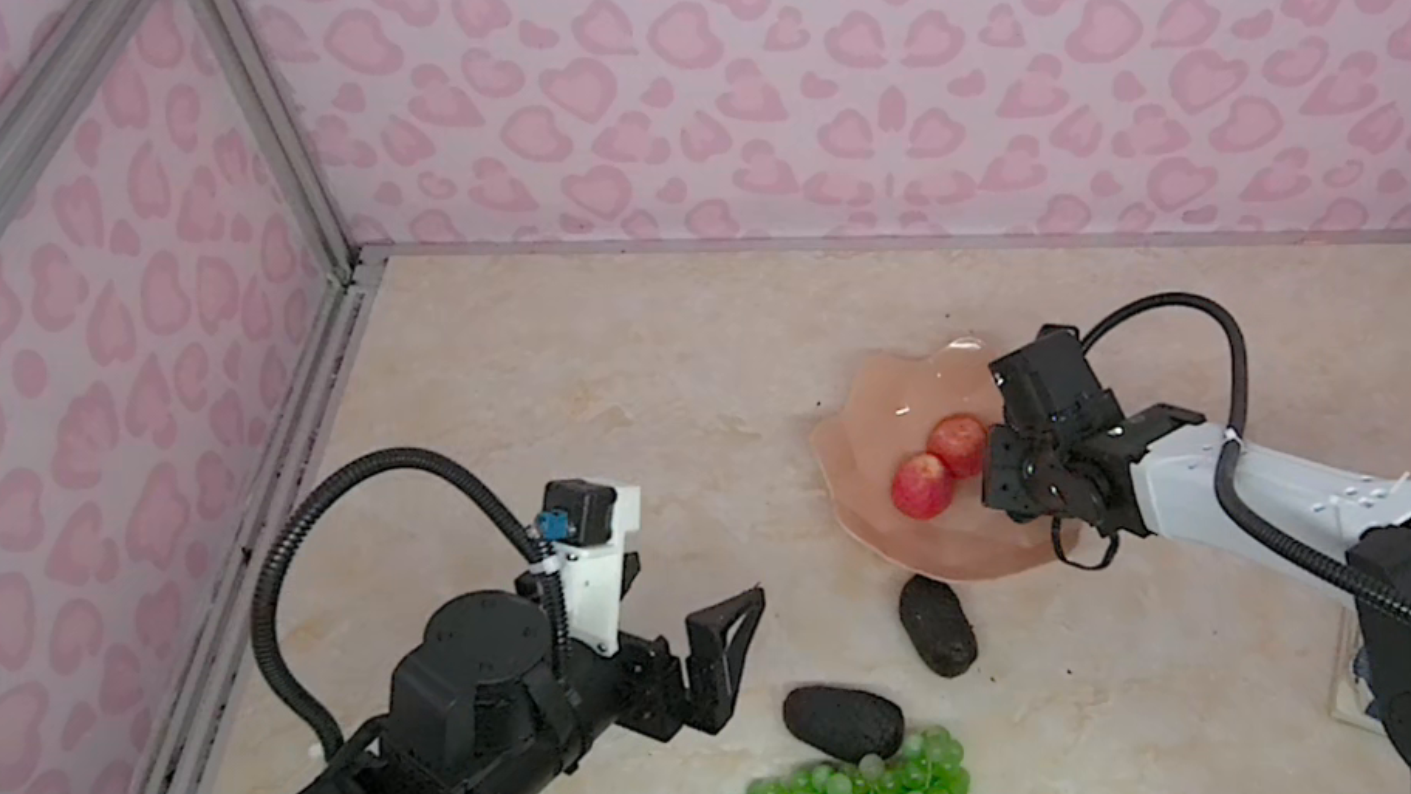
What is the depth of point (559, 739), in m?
0.592
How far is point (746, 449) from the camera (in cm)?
107.7
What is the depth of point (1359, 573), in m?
0.527
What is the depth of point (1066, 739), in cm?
90.1
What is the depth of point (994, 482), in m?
0.898
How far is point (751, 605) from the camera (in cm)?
68.5
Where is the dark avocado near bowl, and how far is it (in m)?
(932, 615), 0.914 m
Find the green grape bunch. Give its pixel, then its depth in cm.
(913, 793), 81.2 cm
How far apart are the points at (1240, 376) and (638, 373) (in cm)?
60.2
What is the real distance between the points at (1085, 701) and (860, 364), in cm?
34.4
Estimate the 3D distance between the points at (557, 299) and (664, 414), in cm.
20.1
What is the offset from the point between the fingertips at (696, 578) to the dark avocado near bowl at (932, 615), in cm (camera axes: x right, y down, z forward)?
16.3, 6.7, 18.9
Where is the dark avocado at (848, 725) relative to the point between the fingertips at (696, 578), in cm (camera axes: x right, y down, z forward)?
9.7, 13.5, 13.1
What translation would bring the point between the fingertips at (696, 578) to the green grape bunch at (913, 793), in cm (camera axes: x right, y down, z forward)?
14.2, 16.8, 8.7
